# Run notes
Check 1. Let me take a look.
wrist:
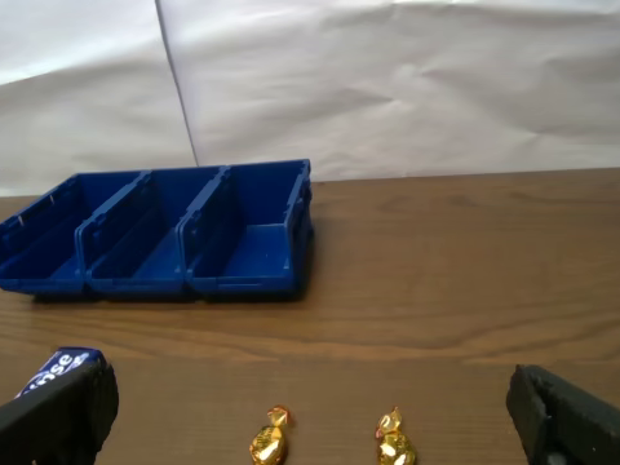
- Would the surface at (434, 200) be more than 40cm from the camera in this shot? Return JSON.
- {"estimate": true}
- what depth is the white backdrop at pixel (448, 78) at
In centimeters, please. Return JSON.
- {"estimate_cm": 51.3}
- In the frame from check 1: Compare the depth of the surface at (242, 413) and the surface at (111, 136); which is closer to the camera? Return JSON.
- {"estimate": "surface at (242, 413)"}
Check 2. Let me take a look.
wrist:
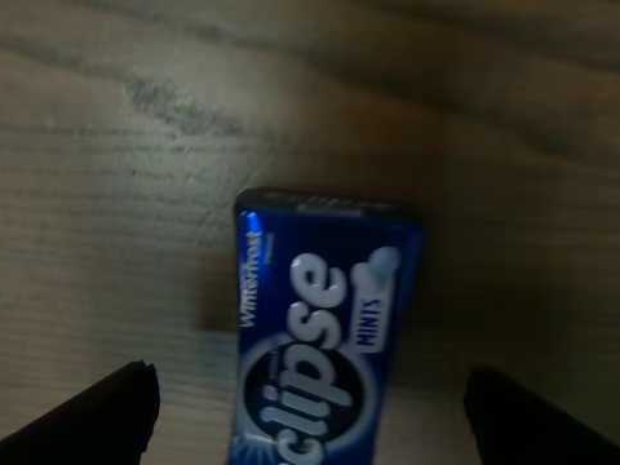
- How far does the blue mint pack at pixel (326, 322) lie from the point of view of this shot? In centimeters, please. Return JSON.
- {"estimate_cm": 8.4}
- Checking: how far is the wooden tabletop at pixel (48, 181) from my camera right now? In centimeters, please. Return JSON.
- {"estimate_cm": 10.4}
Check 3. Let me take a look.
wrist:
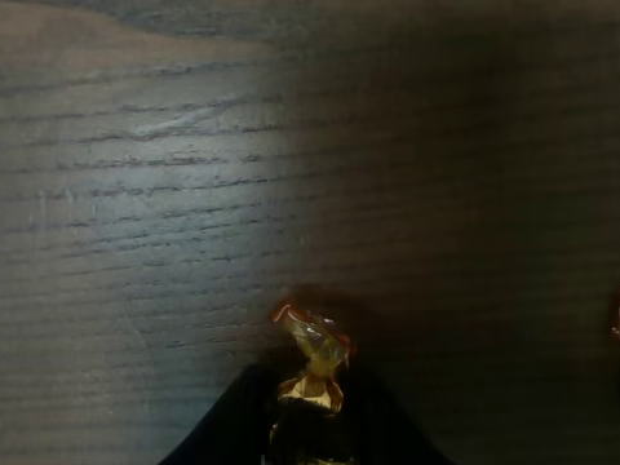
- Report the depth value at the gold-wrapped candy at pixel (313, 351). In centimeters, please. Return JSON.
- {"estimate_cm": 8.6}
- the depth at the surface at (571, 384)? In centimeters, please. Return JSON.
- {"estimate_cm": 9.5}
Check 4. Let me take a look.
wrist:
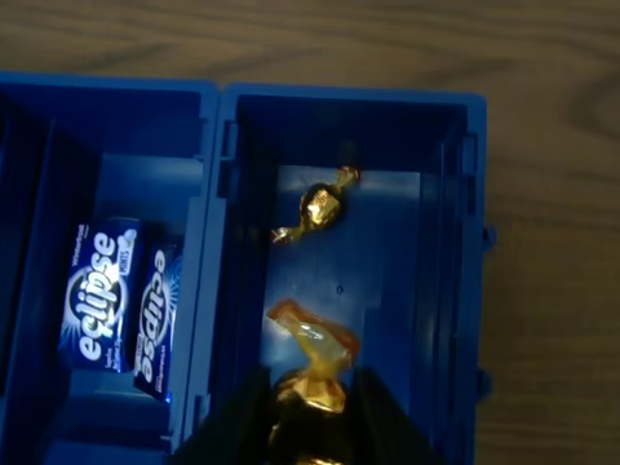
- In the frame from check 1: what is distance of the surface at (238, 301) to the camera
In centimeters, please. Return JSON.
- {"estimate_cm": 40.0}
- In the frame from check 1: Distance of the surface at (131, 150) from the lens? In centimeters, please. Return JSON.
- {"estimate_cm": 62.0}
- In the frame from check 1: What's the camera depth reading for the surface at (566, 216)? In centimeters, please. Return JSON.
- {"estimate_cm": 46.7}
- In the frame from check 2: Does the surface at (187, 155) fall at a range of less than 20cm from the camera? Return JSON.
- {"estimate": true}
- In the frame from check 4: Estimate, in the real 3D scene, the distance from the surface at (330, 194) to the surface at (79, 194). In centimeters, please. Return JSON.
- {"estimate_cm": 13.4}
